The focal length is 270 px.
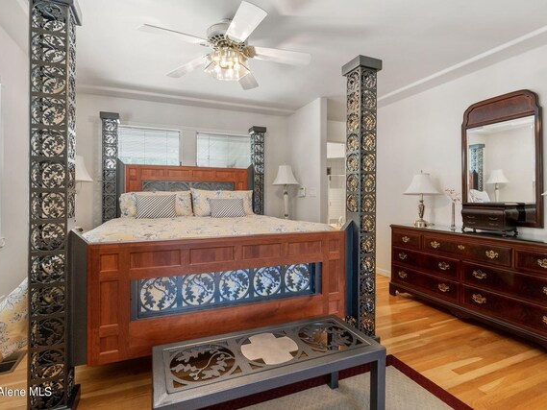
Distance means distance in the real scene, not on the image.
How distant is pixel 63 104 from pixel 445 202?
3.81 m

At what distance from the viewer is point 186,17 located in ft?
7.04

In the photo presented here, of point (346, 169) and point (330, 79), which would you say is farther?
point (330, 79)

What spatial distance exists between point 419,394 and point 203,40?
9.24ft

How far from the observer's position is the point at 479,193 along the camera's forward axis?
3.04 meters

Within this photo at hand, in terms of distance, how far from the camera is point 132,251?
5.15 feet

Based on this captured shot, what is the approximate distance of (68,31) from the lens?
141cm

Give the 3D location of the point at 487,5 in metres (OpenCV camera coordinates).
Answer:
(1.57, -1.47, 2.08)

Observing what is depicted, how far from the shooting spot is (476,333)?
8.25ft

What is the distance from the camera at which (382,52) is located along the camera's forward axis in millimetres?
2765

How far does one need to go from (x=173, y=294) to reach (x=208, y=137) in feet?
10.4

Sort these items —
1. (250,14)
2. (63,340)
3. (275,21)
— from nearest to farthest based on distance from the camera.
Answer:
(63,340), (250,14), (275,21)

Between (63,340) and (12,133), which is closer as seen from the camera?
(63,340)

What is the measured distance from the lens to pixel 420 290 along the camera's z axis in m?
3.09

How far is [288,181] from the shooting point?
14.2 ft

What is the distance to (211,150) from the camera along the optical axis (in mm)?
4391

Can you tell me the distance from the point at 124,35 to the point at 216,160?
223 centimetres

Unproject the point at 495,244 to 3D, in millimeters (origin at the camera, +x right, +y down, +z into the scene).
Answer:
(1939, 346, 2489)

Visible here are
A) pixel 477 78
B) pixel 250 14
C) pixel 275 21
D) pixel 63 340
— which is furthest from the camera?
pixel 477 78

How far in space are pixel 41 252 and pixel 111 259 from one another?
1.05 feet

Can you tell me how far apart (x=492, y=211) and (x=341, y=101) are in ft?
8.10

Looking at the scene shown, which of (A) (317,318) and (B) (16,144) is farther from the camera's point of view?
(B) (16,144)

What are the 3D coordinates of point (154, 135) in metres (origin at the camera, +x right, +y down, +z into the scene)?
(-1.80, -1.04, 4.06)
